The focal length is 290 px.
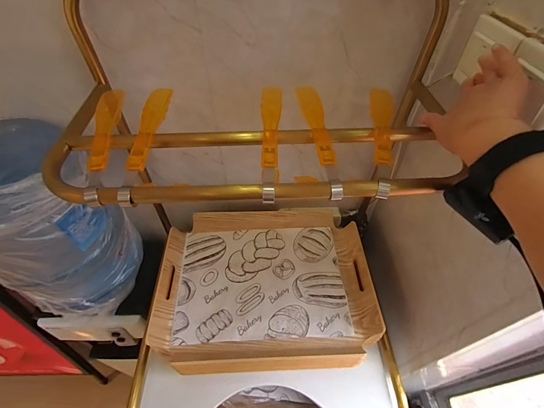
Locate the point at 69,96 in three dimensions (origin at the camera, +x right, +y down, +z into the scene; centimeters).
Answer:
(-34.3, -18.2, 48.4)

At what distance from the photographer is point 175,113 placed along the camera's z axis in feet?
1.74

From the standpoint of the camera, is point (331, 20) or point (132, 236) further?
point (132, 236)

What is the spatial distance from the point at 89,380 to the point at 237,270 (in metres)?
1.06

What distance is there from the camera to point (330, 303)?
59.5 cm

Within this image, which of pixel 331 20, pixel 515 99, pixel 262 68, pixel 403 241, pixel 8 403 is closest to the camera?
pixel 515 99

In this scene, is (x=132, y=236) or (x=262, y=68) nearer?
(x=262, y=68)

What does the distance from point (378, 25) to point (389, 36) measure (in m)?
0.03

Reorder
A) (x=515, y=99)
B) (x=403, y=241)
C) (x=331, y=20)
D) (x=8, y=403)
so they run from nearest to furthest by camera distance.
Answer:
1. (x=515, y=99)
2. (x=331, y=20)
3. (x=403, y=241)
4. (x=8, y=403)

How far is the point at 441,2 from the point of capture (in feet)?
1.28

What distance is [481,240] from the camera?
40.6 centimetres

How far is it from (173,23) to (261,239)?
1.502ft

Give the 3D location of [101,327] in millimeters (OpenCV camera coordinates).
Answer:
(-410, 297, 686)

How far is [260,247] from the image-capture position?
674mm

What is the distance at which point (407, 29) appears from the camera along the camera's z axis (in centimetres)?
44.7

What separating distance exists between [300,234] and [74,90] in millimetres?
531

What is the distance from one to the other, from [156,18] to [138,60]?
3.01 inches

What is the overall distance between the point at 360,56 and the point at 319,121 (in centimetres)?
19.0

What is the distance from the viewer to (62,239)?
0.48 metres

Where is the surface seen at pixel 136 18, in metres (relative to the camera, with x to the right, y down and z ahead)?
(-0.203, -0.279, 0.430)

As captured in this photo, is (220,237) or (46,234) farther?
(220,237)

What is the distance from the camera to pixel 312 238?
697 millimetres

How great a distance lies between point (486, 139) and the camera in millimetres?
247
